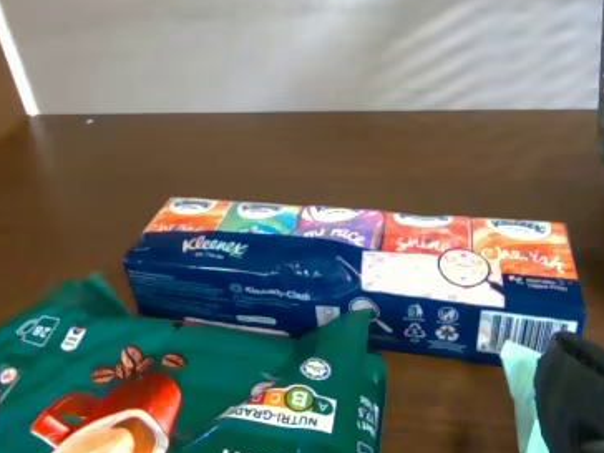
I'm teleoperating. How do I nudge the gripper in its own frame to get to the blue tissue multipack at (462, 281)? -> right 0.099 m, down 0.104 m, forward 0.162 m
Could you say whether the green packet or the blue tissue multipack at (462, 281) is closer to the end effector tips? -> green packet
